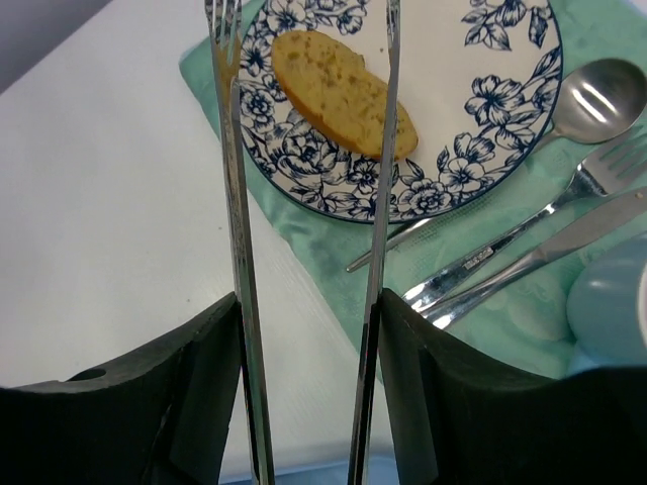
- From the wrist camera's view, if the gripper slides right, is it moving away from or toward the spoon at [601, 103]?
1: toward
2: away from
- 1
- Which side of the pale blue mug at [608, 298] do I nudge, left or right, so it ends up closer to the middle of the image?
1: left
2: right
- 2
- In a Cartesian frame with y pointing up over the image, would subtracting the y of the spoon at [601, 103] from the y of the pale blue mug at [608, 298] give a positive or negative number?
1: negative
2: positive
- 1
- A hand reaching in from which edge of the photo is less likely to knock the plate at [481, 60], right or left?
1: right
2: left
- 2
